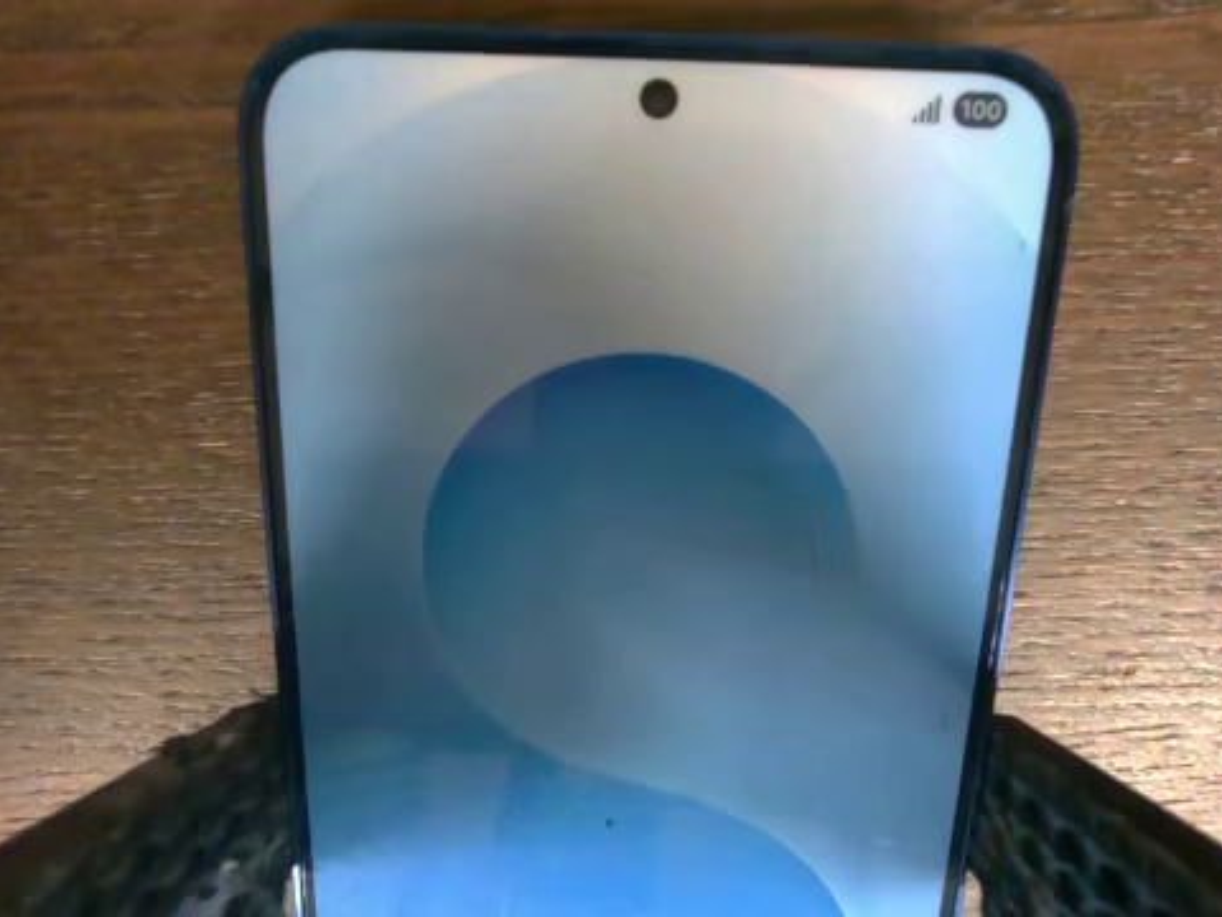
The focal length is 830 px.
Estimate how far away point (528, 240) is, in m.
0.072
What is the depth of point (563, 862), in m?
0.089
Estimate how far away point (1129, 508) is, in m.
0.095
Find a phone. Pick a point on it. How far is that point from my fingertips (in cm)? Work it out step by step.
Where the fingertips would meet: pixel (640, 752), depth ≈ 9.5 cm
Phone: pixel (655, 266), depth ≈ 7.2 cm
Forward = object depth - fingertip depth = 7.2 - 9.5 = -2.3 cm
Right of the fingertips ≈ 0.2 cm
Down from the fingertips ≈ -5.1 cm
Total distance = √(forward² + right² + down²) = √((-2.3)² + 0.2² + (-5.1)²) = 5.6 cm
